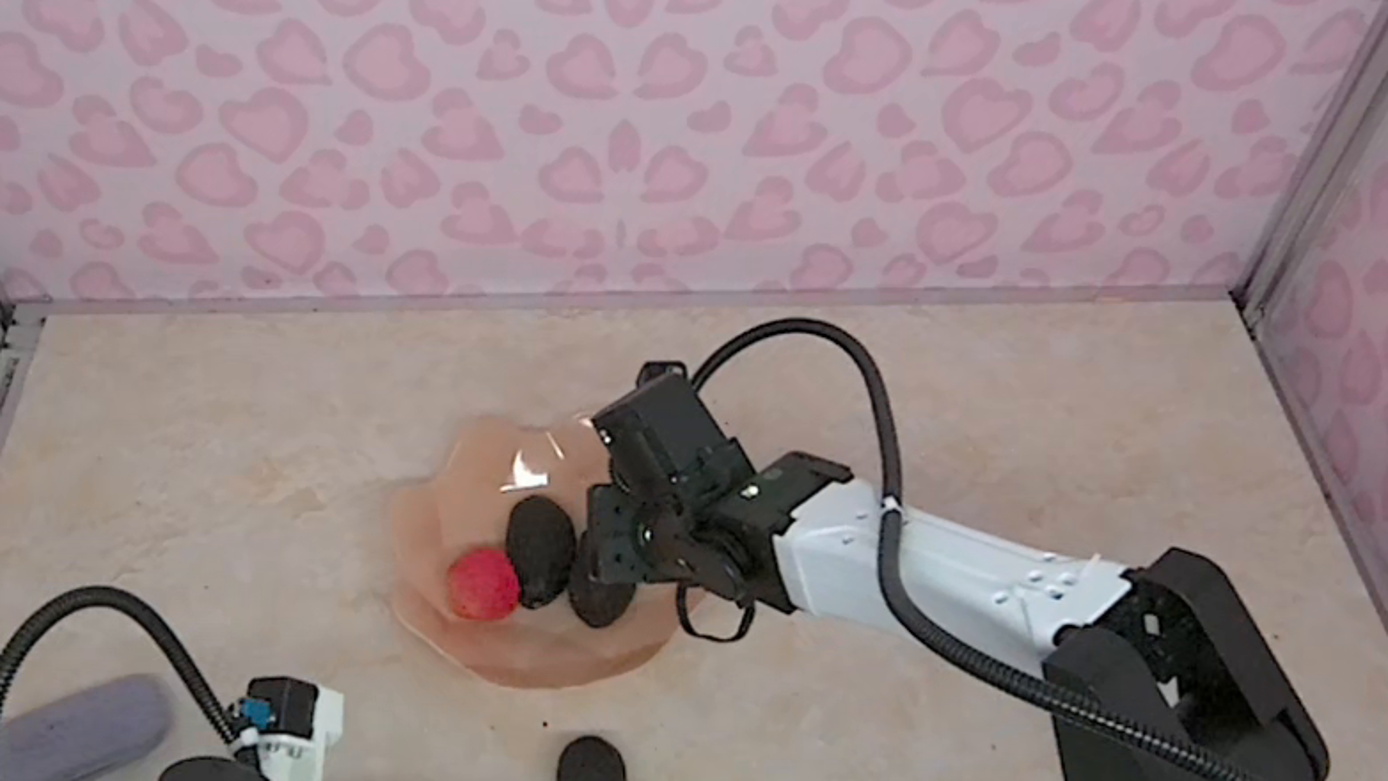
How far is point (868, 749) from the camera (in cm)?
94.9
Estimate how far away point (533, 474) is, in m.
1.05
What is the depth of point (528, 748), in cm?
95.1
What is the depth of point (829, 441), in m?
1.14
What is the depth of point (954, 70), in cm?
108.4
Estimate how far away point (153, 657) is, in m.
0.67
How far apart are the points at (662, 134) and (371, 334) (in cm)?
32.0
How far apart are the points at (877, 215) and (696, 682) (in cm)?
47.7
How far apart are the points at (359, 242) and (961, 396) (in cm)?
55.7
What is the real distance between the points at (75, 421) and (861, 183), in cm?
72.3
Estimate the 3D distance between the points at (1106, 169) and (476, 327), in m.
0.57
